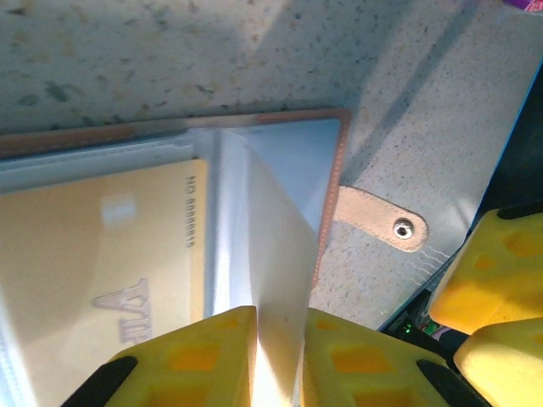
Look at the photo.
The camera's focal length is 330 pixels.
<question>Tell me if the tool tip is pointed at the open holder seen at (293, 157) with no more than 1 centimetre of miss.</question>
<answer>no</answer>
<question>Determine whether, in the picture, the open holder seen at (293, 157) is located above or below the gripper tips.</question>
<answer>The open holder seen at (293, 157) appears above the gripper tips in the picture.</answer>
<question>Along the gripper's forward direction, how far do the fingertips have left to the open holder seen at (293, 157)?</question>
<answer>56 millimetres or so.</answer>
